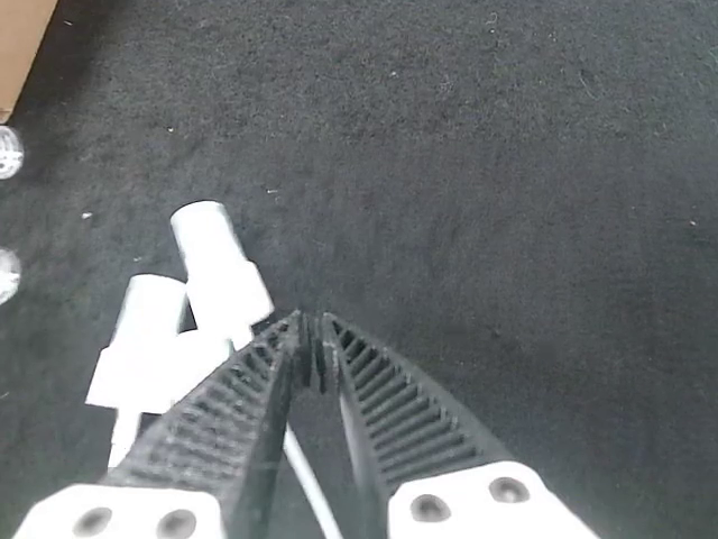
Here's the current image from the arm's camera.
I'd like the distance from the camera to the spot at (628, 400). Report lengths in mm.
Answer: Maybe 157 millimeters.
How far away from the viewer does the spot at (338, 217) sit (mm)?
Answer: It's roughly 178 millimeters from the lens.
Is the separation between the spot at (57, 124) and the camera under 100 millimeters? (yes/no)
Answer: no
